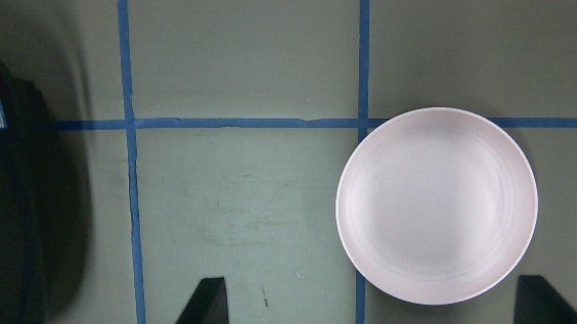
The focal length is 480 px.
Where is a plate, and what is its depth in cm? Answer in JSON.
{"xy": [437, 200], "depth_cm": 48.5}
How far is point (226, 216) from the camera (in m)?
0.497
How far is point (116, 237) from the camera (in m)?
0.503
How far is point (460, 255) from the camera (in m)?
0.491
